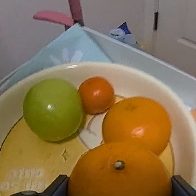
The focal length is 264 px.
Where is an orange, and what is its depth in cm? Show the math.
Location: (137, 125)
Opposite edges: (105, 115), (171, 131)
Apparent size = sqrt((171 - 105)^2 + (131 - 115)^2) = 68 px
Actual size: about 5.6 cm
Distance = focal length * actual size / apparent size = 264 * 5.6 / 68 = 21.7 cm
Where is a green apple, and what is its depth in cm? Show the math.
Location: (53, 109)
Opposite edges: (38, 81), (67, 139)
Apparent size = sqrt((67 - 38)^2 + (139 - 81)^2) = 65 px
Actual size: about 5.8 cm
Distance = focal length * actual size / apparent size = 264 * 5.8 / 65 = 23.6 cm
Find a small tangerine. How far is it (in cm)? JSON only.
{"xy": [96, 95], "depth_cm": 25.1}
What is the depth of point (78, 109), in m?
0.23
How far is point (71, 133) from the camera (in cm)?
23.5
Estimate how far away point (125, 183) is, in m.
0.12
